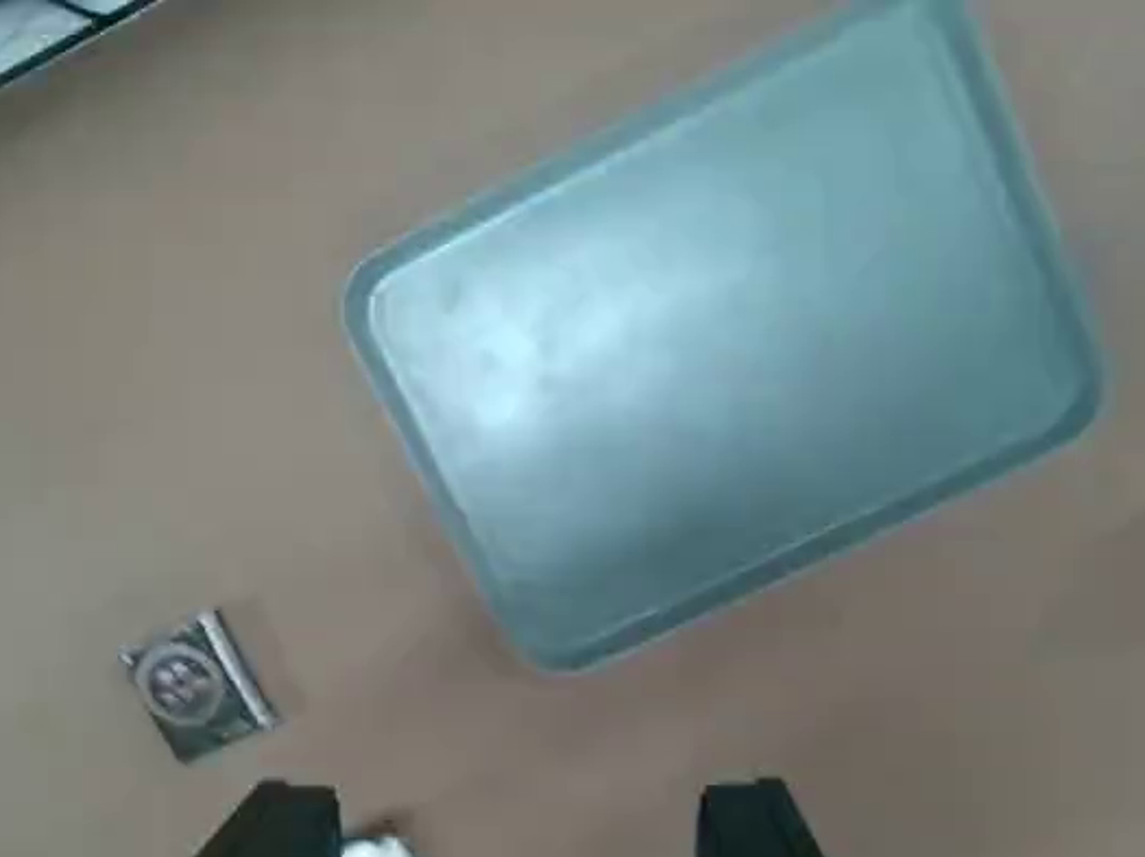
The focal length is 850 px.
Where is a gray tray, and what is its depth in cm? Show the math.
Pixel: (777, 317)
Endpoints: (423, 478), (1034, 188)
Apparent size = √((1034 - 423)² + (478 - 188)²) = 676 px
Real size ≈ 35.5 cm
Distance from the camera = focal length · real size / apparent size = 850 · 35.5 / 676 = 44.6 cm
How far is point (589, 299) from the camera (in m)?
0.450
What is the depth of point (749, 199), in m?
0.440
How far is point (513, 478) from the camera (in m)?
0.467
